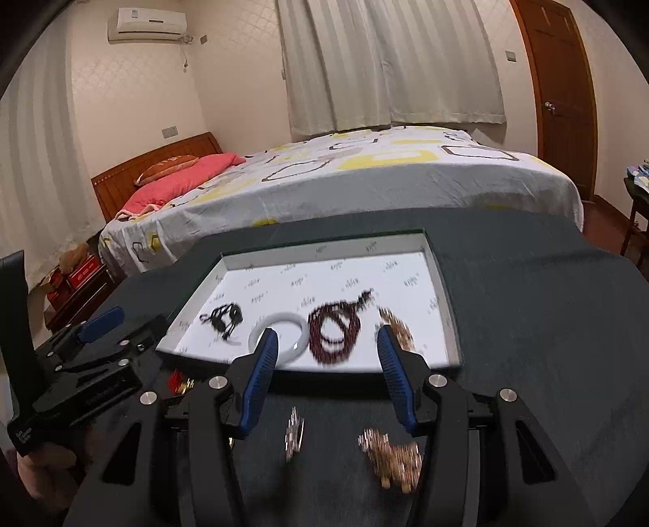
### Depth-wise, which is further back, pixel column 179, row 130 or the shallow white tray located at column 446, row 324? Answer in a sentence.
Between pixel column 179, row 130 and the shallow white tray located at column 446, row 324, the one lying at greater depth is pixel column 179, row 130.

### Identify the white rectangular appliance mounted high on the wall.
An air conditioner

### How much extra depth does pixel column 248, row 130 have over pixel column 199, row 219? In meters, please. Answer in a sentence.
The extra depth of pixel column 248, row 130 over pixel column 199, row 219 is 1.176 meters.

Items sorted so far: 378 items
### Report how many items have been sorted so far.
378 items

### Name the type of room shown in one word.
Bedroom

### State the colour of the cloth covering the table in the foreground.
Dark grey

